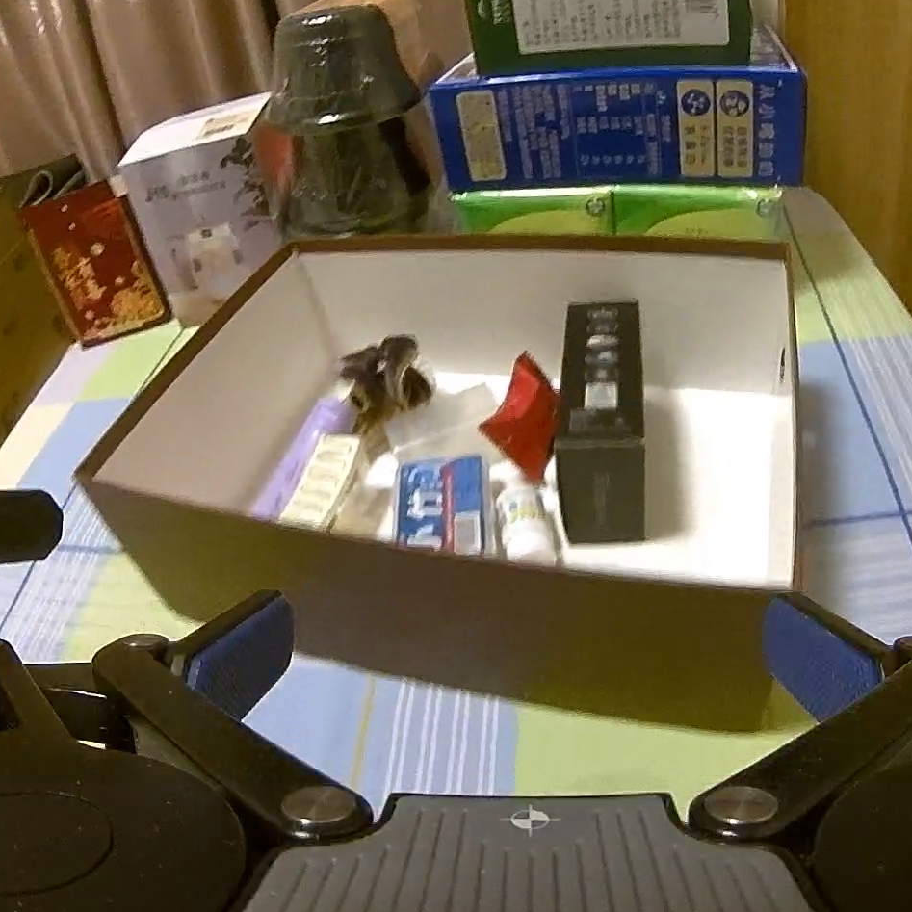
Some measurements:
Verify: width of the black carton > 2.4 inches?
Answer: no
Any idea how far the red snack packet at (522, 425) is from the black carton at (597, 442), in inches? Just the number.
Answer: 3.2
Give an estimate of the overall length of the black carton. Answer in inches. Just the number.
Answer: 5.6
